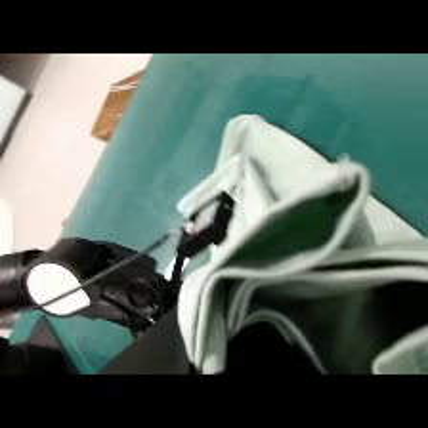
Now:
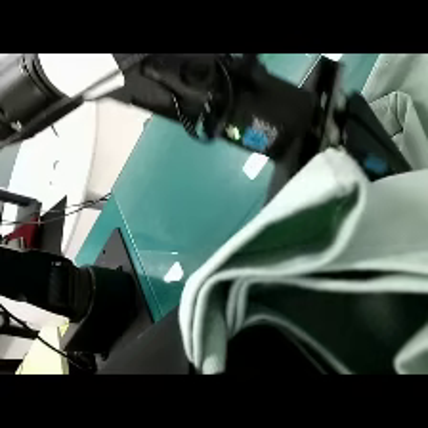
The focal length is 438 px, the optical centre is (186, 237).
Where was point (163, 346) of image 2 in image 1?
on the gripper
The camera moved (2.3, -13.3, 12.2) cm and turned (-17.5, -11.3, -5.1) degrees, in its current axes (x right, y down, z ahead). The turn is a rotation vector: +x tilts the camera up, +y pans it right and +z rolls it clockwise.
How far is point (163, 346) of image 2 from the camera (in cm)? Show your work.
Same point in image 1: it moves with the camera, so can't triangulate
Depth ≈ 11.6 cm
